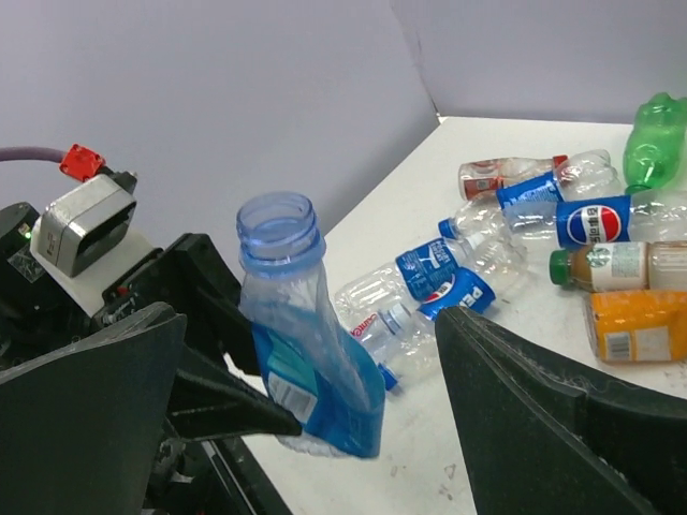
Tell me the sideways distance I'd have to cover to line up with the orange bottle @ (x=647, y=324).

Right 29.4 cm.

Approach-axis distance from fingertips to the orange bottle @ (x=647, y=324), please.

13.3 cm.

